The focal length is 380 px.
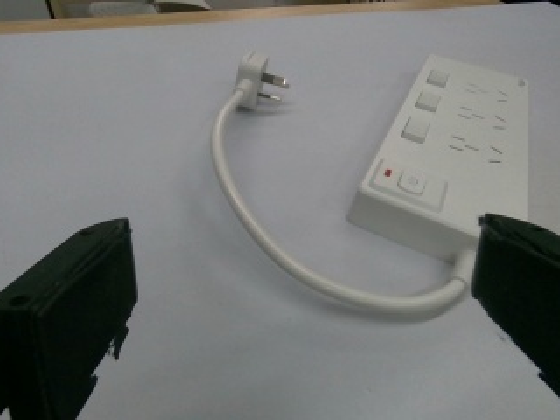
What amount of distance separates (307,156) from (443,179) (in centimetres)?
8.6

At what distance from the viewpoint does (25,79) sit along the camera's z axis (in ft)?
0.94

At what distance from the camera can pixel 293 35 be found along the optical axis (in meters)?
0.40

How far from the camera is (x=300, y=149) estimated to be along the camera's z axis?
0.852 feet

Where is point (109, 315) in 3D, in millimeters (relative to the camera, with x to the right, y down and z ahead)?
(-35, 22, 76)

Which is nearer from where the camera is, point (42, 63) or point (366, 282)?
point (366, 282)

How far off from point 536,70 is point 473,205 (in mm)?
297

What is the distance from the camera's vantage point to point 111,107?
0.890 feet

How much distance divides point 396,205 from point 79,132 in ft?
0.68

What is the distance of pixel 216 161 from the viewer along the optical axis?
193 mm

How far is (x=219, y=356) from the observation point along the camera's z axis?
15.3cm

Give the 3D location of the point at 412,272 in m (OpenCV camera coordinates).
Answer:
(0.067, 0.032, 0.196)

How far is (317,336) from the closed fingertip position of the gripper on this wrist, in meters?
0.07

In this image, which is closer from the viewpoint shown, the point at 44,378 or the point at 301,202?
the point at 44,378

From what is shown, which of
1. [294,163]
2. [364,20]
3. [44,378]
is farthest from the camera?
[364,20]

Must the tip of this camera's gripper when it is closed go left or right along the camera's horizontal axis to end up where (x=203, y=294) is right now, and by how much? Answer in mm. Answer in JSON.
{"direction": "left", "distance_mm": 40}

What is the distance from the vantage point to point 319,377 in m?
0.15

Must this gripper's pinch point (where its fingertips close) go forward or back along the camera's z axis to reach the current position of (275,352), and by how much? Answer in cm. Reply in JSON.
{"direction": "forward", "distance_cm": 4.5}

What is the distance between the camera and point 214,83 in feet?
1.02

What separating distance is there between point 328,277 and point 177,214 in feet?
0.29

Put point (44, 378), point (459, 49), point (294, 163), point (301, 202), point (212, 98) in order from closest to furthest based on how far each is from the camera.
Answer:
point (44, 378) < point (301, 202) < point (294, 163) < point (212, 98) < point (459, 49)

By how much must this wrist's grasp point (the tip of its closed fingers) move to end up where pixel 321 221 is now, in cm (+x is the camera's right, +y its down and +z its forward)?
(1.7, 0.0, 10.1)

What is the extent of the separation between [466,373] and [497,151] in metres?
0.14

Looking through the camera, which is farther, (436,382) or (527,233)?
(436,382)

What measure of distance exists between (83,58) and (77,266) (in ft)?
1.05

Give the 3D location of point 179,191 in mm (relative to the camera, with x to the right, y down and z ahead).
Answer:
(-59, -11, 218)

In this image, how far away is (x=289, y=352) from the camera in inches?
6.23
